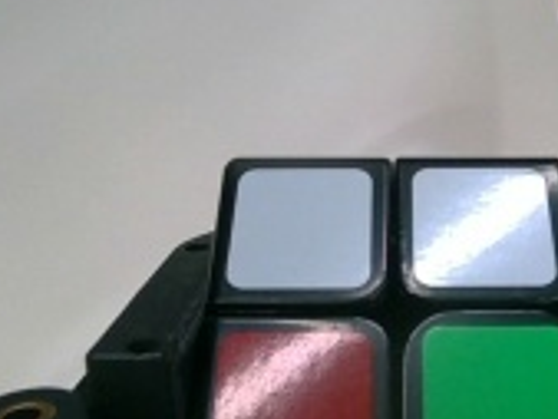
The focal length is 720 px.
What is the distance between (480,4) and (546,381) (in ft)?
0.59

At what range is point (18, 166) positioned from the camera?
189mm

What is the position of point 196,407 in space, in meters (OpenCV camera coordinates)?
(-0.008, 0.021, 0.077)

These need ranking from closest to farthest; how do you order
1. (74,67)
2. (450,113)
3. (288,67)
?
1. (74,67)
2. (288,67)
3. (450,113)

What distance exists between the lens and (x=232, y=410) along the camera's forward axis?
7.6 centimetres

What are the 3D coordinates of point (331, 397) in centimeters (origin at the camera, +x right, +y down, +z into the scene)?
(0.6, 2.0, 7.5)

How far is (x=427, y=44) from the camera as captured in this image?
0.805ft

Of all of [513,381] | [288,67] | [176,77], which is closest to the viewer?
[513,381]

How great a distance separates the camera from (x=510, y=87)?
0.806 ft

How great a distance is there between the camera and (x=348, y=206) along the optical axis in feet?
0.29

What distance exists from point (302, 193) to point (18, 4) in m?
0.10

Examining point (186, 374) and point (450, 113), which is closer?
point (186, 374)

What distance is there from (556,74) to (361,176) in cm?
15.8

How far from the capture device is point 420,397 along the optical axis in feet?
0.24

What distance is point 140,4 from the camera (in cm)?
17.8

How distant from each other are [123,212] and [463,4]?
0.12 meters

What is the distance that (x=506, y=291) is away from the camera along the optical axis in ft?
0.26

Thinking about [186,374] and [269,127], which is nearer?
[186,374]

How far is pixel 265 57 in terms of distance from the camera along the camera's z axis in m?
0.22

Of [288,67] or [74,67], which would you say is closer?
[74,67]

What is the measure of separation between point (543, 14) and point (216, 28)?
98 mm

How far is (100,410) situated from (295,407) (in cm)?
1.9

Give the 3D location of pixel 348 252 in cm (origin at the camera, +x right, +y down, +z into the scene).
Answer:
(0.8, 0.5, 8.5)
